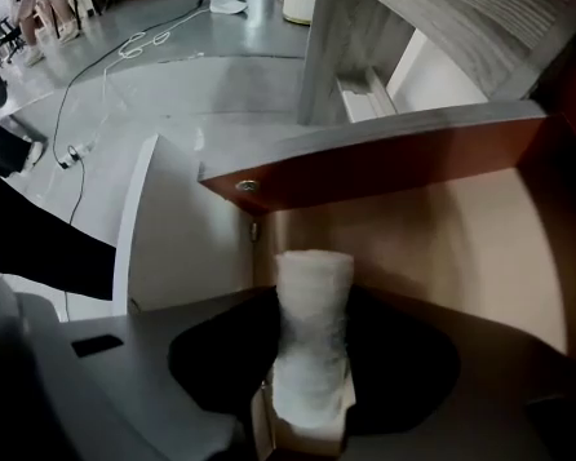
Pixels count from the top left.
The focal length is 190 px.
Kindly provide the distance between the surface at (274, 75) and the surface at (266, 88). Reply in plain English.
As the crow flies, the surface at (274, 75) to the surface at (266, 88) is 7.2cm.
What is the depth value of the surface at (220, 41)? Reply in plain English.
The distance from the camera to the surface at (220, 41) is 58.2cm.
Guess how far the surface at (381, 100) is from the lens. Reply in plain English.
In camera coordinates, the surface at (381, 100) has a depth of 47.8cm.
Estimate how far from the lens the surface at (274, 75) is. Reply in plain English.
The photo places the surface at (274, 75) at a depth of 62.8cm.
Range to the surface at (266, 88)? Reply in plain English.
Looking through the camera, the surface at (266, 88) is about 68.8cm away.
please estimate depth for the surface at (147, 165)
Reply in plain English.
Measured from the camera, the surface at (147, 165) is 6.9cm away.
